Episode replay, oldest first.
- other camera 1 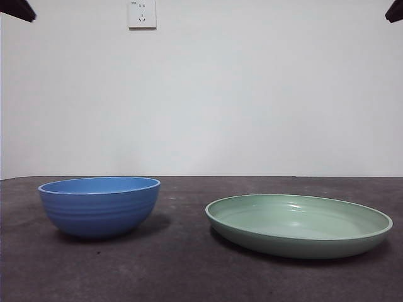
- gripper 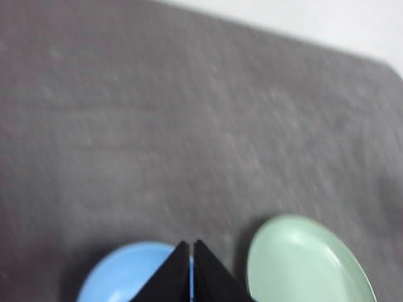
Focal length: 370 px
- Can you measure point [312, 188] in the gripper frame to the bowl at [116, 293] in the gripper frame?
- Around 372 millimeters.
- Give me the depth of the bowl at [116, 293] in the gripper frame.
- Roughly 346 millimeters from the viewpoint.
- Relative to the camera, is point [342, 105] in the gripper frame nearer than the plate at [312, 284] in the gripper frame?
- Nope.
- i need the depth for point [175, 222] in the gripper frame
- Depth: 438 millimeters.
